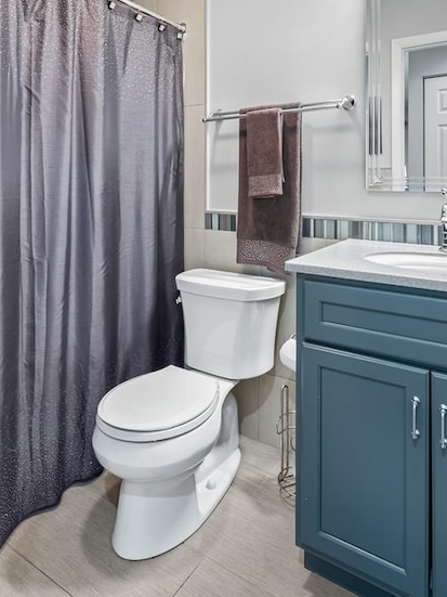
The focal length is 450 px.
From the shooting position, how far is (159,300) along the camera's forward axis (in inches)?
83.1

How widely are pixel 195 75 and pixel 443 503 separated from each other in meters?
1.89

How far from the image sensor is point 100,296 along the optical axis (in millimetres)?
1794

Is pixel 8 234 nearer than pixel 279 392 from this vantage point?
Yes

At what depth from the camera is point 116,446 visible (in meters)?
1.44

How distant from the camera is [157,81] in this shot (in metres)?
1.91

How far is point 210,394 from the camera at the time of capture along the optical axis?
1608 mm

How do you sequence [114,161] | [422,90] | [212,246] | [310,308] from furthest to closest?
[212,246], [114,161], [422,90], [310,308]

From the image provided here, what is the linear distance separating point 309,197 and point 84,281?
0.96m

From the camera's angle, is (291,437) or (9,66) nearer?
(9,66)

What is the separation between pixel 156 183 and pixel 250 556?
1.46 metres

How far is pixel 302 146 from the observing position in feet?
5.88

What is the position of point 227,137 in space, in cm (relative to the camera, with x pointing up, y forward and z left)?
(75, 198, -2)

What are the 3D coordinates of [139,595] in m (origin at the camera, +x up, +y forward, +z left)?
(-0.84, 1.41, 0.24)

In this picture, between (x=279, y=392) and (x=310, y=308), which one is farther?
(x=279, y=392)

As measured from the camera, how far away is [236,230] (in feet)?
6.47

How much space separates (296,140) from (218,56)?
614 mm

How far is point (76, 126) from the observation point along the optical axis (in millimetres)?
1619

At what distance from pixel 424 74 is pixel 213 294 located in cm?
112

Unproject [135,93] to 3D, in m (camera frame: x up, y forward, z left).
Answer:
(0.87, 1.82, 0.37)

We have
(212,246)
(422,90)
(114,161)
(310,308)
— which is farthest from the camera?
(212,246)

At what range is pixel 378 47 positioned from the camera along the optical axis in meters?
1.55

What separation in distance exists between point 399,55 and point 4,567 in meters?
2.13
